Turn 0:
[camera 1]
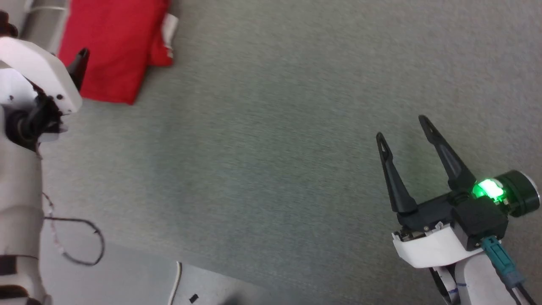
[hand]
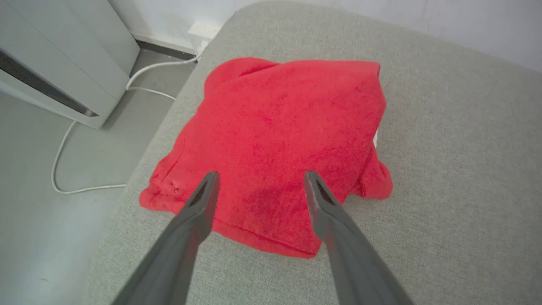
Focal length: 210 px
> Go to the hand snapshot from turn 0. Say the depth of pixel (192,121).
approx. 21.2 cm
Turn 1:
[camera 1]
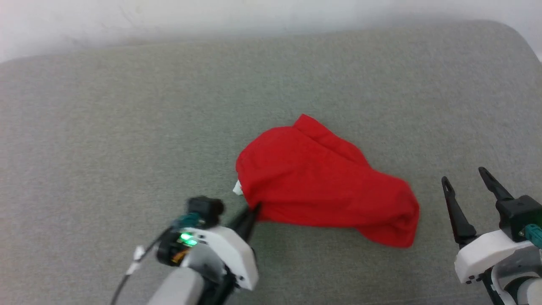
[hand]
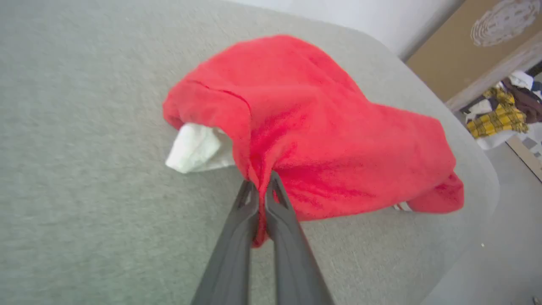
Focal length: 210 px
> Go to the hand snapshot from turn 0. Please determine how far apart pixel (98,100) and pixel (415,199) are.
approx. 82.4 cm
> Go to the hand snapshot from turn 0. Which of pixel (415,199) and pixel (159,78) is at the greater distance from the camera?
pixel (159,78)
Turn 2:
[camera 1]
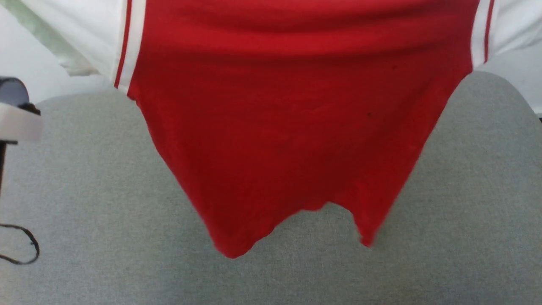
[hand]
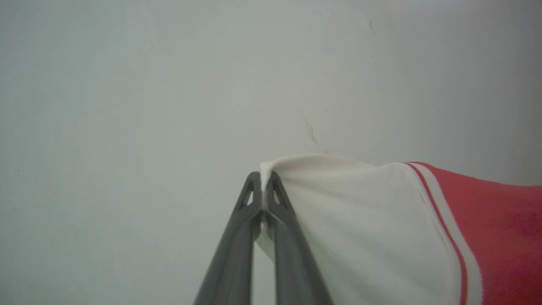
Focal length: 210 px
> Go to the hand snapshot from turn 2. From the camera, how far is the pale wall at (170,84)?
approx. 62.5 cm
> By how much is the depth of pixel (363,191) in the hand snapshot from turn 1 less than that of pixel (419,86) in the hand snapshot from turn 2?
50.3 cm
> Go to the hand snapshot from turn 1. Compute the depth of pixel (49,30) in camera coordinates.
approx. 16.6 cm
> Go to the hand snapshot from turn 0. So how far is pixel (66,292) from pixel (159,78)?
approx. 68.2 cm
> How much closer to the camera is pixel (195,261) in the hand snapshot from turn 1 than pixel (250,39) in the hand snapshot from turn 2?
53.6 cm
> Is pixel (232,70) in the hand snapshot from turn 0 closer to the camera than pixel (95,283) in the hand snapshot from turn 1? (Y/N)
N
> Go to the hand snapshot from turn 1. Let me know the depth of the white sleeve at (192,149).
approx. 13.0 cm
